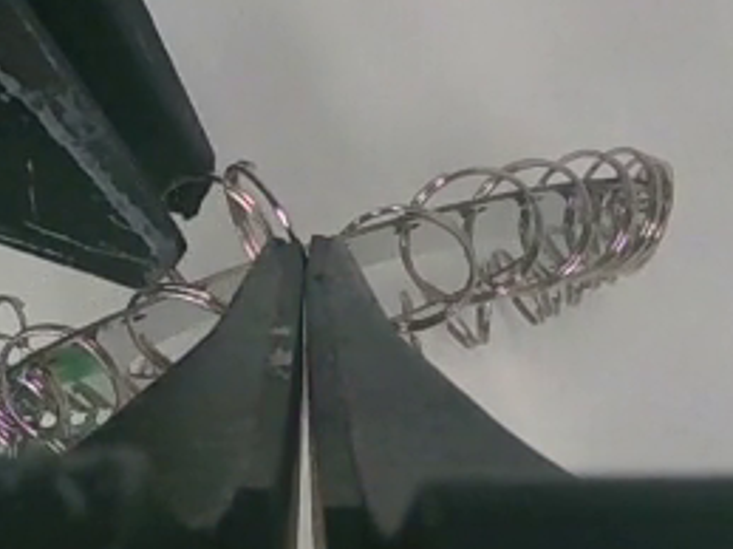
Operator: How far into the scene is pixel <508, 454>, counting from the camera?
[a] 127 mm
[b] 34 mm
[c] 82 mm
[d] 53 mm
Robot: [c] 82 mm
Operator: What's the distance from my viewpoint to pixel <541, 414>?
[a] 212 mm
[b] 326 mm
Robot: [b] 326 mm
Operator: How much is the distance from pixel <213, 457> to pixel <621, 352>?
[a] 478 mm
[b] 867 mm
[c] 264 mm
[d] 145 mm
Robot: [c] 264 mm
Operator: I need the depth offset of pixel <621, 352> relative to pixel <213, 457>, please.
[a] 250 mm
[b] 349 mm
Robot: [a] 250 mm
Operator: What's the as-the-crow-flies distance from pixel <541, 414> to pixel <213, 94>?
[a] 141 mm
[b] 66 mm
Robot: [a] 141 mm
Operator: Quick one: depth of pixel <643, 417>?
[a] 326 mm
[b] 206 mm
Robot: [a] 326 mm
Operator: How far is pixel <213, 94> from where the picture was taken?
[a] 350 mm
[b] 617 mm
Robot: [a] 350 mm
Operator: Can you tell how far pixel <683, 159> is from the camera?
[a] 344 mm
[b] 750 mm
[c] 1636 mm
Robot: [a] 344 mm
